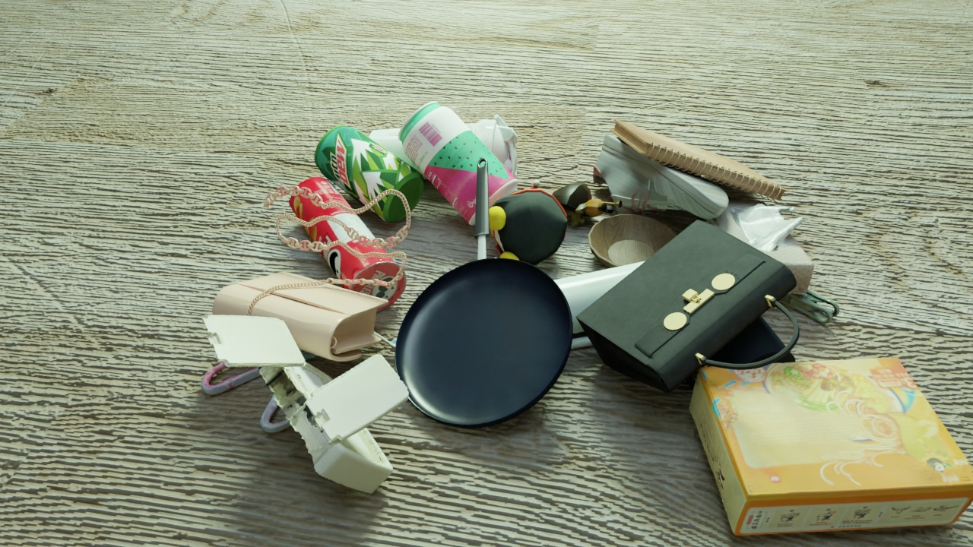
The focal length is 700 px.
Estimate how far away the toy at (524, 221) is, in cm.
90.3
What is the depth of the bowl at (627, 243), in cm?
90.3
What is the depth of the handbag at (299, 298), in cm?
75.0
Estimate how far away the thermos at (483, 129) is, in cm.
104.2
